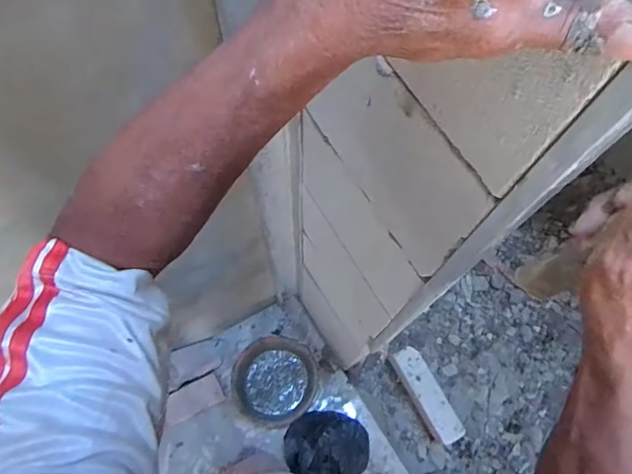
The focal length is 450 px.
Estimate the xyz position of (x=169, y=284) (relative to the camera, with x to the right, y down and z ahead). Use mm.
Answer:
(-318, 104, 973)

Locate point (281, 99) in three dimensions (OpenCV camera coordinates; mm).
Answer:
(-16, -66, 213)

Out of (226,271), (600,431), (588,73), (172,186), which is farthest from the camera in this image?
(226,271)

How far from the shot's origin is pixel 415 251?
19.21 inches

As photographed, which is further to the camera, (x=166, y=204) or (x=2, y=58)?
(x=2, y=58)

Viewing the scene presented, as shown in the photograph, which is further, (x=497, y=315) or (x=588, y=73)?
(x=497, y=315)

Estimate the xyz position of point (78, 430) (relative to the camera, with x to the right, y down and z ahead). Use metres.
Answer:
(-0.114, 0.093, 0.216)

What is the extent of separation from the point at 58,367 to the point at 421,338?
1446 mm

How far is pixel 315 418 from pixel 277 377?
6.28 inches

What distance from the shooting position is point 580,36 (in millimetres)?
172

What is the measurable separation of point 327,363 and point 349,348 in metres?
0.254

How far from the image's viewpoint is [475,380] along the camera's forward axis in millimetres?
1548

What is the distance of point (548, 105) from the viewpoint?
0.759 ft

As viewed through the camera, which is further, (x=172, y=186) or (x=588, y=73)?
(x=172, y=186)

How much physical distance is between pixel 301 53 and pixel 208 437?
1358mm

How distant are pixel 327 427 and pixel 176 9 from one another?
1144 millimetres

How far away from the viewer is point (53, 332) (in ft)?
0.778

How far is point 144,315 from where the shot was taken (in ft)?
0.879

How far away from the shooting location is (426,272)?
0.485 meters

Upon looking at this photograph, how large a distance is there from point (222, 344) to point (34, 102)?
41.76 inches

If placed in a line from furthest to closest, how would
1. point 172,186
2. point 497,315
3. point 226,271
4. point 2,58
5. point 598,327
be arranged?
point 497,315 → point 226,271 → point 2,58 → point 598,327 → point 172,186

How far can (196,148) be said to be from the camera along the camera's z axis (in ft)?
0.758

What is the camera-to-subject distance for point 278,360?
1332 millimetres
